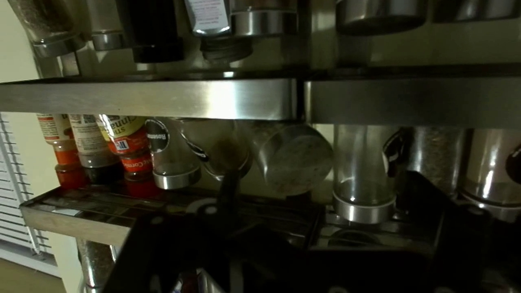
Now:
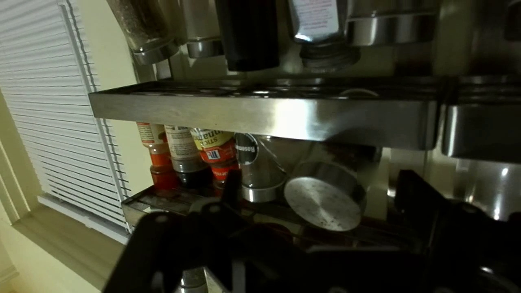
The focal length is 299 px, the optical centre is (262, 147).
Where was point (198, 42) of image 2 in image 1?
[104, 34]
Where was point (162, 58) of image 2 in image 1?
[66, 51]
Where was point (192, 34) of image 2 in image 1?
[97, 26]
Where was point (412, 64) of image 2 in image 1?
[295, 59]
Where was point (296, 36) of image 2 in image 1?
[194, 30]
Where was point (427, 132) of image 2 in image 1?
[293, 104]
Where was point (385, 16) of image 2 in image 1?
[258, 11]
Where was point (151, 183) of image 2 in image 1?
[57, 184]
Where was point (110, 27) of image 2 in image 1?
[6, 18]
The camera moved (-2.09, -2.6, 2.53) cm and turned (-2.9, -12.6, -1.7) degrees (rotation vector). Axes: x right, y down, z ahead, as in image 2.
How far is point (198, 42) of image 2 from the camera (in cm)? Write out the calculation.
Match in image 1: (104, 34)
Lens distortion: small
Without the rotation = (104, 34) rotated by (2.9, 12.6, 1.7) degrees = (182, 23)
Parallax in y = 23 - 42 = -19 px
Pixels from centre = 23 - 147 = -124 px
Depth = (focal length * move down - pixels from centre * move ahead) / parallax = (299 * (-2.6) - (-124) * 2.53) / (-19) = (-777.4 - (-313.72)) / (-19) = -463.68 / (-19) = 24.4 cm
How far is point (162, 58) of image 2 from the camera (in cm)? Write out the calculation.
Match in image 1: (66, 51)
Lens distortion: small
Without the rotation = (66, 51) rotated by (2.9, 12.6, 1.7) degrees = (150, 41)
Parallax in y = 41 - 58 = -17 px
Pixels from centre = 41 - 147 = -106 px
Depth = (focal length * move down - pixels from centre * move ahead) / parallax = (299 * (-2.6) - (-106) * 2.53) / (-17) = (-777.4 - (-268.18)) / (-17) = -509.22 / (-17) = 30.0 cm
